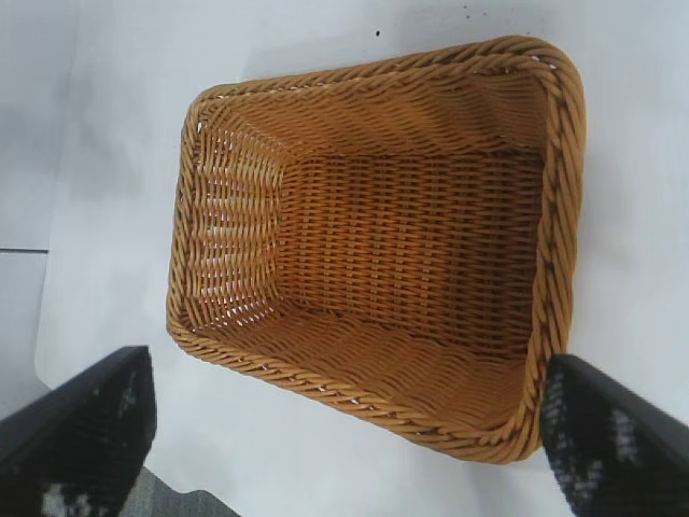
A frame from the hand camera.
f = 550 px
1. Can you tell how far the surface at column 81, row 242 is from the camera? Reply in plain English.
The distance from the camera to the surface at column 81, row 242 is 64.5 cm.
2. Give me the range from the camera to the surface at column 249, row 419. Reply in plain English.
In this image, the depth of the surface at column 249, row 419 is roughly 45.4 cm.
3. Check which of the surface at column 455, row 304 and the surface at column 432, row 75 is farther from the camera. Reply in plain English.
Ranking the surface at column 455, row 304 and the surface at column 432, row 75 by depth, the farther comes out as the surface at column 455, row 304.
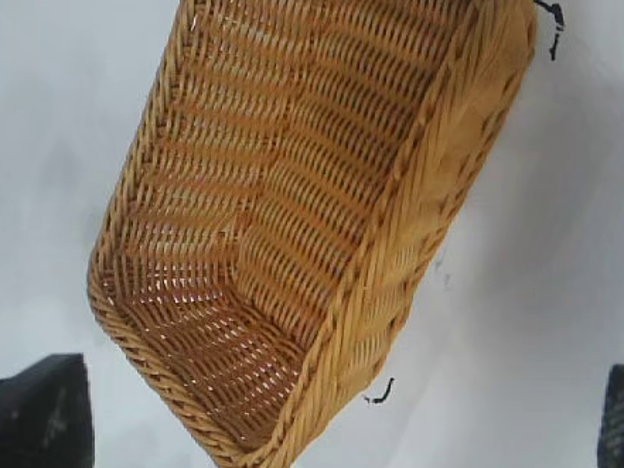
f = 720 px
4. Can you tell how far the surface at column 362, row 371 is from the camera? Reply in plain English.
The distance from the camera to the surface at column 362, row 371 is 34.8 cm.
5. Give me the range from the camera to the surface at column 619, row 386. Reply in plain English.
In this image, the depth of the surface at column 619, row 386 is roughly 11.3 cm.
6. Check which of the surface at column 358, row 75 and the surface at column 531, row 91 is farther from the camera. Reply in plain English.
Ranking the surface at column 358, row 75 and the surface at column 531, row 91 by depth, the farther comes out as the surface at column 358, row 75.
